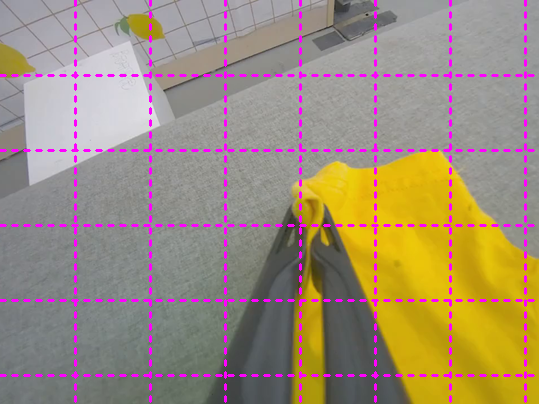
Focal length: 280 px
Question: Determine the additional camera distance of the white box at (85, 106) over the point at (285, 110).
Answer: 334 mm

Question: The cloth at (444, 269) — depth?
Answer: 112 mm

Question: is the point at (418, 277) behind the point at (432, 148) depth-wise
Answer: no

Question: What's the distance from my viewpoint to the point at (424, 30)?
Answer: 179 mm

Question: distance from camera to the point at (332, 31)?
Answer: 708 mm

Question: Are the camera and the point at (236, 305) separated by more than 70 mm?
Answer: yes

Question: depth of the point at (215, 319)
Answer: 116 mm

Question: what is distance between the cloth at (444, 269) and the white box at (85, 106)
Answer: 586 mm

